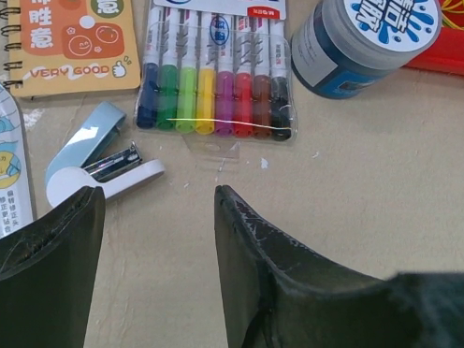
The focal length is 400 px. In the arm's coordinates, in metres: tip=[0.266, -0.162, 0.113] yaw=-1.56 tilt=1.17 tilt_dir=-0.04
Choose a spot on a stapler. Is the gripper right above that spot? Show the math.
Stapler: at (78, 169)
Where the gripper would land: (143, 223)
Gap right in the image ≈ -0.039 m
Gap up in the image ≈ 0.025 m
Image right, in the arm's axes = (cos(yaw), sin(yaw)) = (cos(-1.56), sin(-1.56)) = (0.011, -1.000)
Image up, in the arm's axes = (-sin(yaw), cos(yaw)) = (1.000, 0.011)
Move = gap right * image right + gap up * image up = -0.039 * (0.011, -1.000) + 0.025 * (1.000, 0.011) = (0.025, 0.039) m
New position = tip + move = (0.266, -0.162) + (0.025, 0.039) = (0.291, -0.123) m
Distance to move = sqrt(0.025^2 + 0.039^2) = 0.046 m
Lined up (within 0.02 m)? 0.046 >= 0.02, so no
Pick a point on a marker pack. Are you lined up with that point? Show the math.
Marker pack: at (215, 88)
Where the gripper would land: (143, 223)
Gap right in the image ≈ 0.042 m
Gap up in the image ≈ 0.083 m
Image right, in the arm's axes = (cos(yaw), sin(yaw)) = (cos(-1.56), sin(-1.56)) = (0.011, -1.000)
Image up, in the arm's axes = (-sin(yaw), cos(yaw)) = (1.000, 0.011)
Move = gap right * image right + gap up * image up = 0.042 * (0.011, -1.000) + 0.083 * (1.000, 0.011) = (0.083, -0.041) m
New position = tip + move = (0.266, -0.162) + (0.083, -0.041) = (0.349, -0.203) m
Distance to move = sqrt(0.083^2 + (-0.041)^2) = 0.093 m
Lined up (within 0.02 m)? 0.093 >= 0.02, so no
